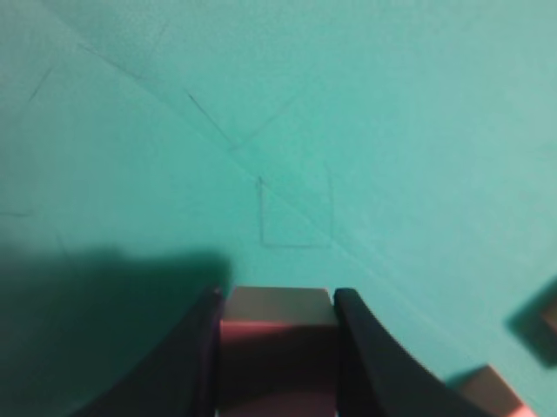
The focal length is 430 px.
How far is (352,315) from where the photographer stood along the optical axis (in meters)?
0.099

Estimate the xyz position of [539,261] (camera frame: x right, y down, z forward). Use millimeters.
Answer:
(108, 28, 179)

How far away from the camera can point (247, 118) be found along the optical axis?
6.91 inches

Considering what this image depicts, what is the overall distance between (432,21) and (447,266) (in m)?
0.099

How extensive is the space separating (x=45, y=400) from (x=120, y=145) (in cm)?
11.9

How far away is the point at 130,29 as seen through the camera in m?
0.171

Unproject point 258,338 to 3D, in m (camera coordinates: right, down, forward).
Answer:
(-0.005, 0.035, 0.102)

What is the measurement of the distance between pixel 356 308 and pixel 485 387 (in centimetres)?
11.5

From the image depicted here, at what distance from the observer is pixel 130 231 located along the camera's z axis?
0.591 feet

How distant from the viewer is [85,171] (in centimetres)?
17.7

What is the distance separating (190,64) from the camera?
0.172 meters

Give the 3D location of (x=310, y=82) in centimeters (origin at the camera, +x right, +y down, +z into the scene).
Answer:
(1.2, -4.4, 17.2)

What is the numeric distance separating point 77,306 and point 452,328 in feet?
0.531

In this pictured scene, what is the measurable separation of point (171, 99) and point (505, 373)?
0.600 ft

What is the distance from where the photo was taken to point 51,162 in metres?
0.177

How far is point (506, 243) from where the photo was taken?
17.9 centimetres

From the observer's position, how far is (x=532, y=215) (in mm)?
177
